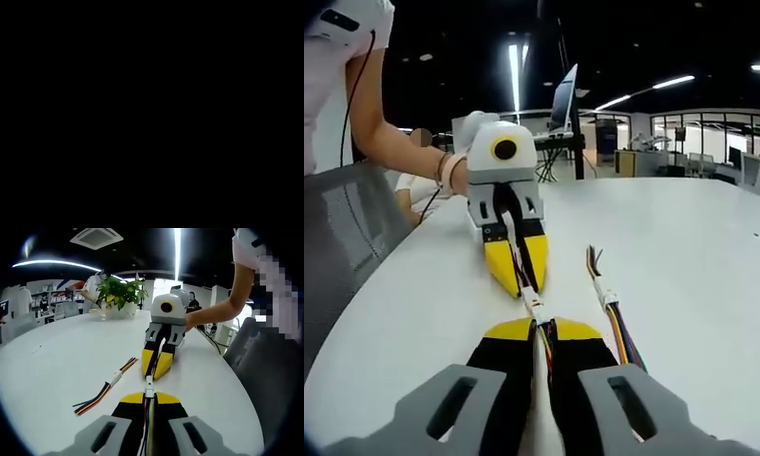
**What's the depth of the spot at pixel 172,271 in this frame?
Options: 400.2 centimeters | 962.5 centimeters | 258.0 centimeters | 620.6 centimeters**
400.2 centimeters

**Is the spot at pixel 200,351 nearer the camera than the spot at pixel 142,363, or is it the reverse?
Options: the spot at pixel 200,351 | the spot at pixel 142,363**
the spot at pixel 142,363

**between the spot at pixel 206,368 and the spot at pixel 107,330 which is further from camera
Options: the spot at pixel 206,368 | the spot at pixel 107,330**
the spot at pixel 107,330

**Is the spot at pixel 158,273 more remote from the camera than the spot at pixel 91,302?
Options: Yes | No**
Yes

